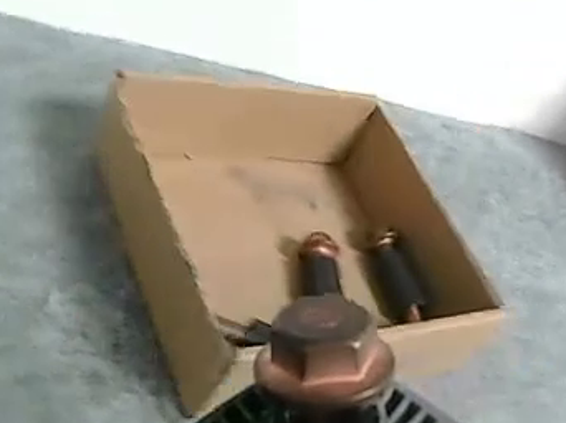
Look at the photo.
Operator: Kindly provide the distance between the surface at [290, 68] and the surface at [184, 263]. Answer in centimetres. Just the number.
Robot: 24.8
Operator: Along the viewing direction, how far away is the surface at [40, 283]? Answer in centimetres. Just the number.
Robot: 31.9
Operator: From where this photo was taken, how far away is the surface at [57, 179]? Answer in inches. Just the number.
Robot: 14.4
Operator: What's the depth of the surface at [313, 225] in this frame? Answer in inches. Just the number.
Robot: 16.6
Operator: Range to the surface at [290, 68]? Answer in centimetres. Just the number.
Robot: 51.3
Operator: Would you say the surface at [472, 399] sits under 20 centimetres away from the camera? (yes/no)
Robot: no
